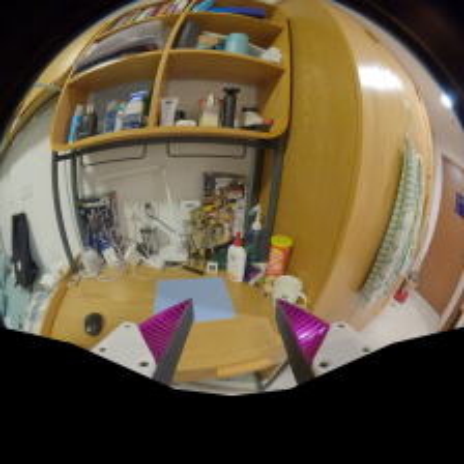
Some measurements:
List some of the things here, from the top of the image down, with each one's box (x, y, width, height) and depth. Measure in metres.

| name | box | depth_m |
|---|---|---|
| white tube | [162, 97, 16, 29] | 0.438 |
| clear spray bottle | [247, 205, 16, 58] | 0.751 |
| white glue bottle | [226, 232, 21, 50] | 0.635 |
| red chip canister | [263, 236, 29, 58] | 0.549 |
| white mug | [271, 276, 38, 31] | 0.537 |
| blue square mat | [155, 278, 81, 43] | 0.589 |

